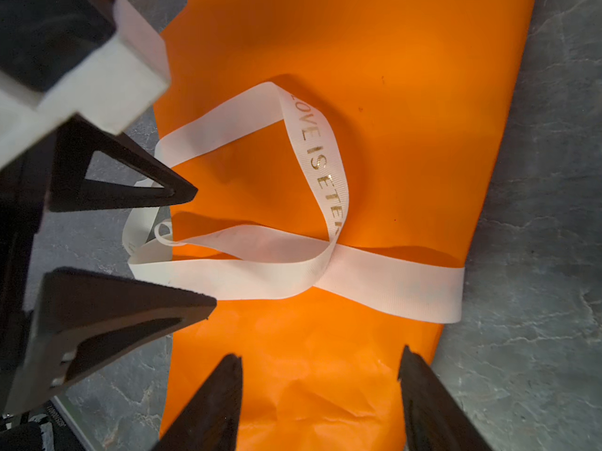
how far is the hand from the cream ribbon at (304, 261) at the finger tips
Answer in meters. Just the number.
0.095
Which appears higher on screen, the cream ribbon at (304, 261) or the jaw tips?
the cream ribbon at (304, 261)
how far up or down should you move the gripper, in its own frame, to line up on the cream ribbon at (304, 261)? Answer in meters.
down by 0.032
